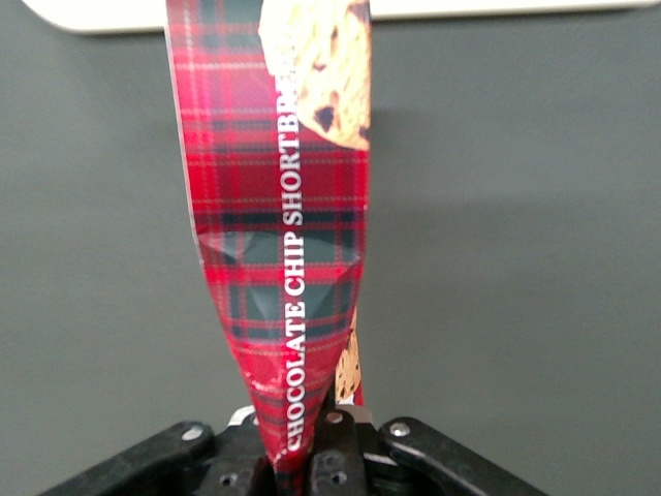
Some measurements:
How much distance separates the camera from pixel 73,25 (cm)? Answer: 18.6 centimetres
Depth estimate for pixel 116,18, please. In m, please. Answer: 0.186 metres
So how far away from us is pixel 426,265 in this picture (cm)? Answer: 23.0 centimetres
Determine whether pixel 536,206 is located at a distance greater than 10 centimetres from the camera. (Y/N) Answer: Y
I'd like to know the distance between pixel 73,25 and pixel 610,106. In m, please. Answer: 0.268 metres
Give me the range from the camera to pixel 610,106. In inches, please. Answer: 8.2 inches
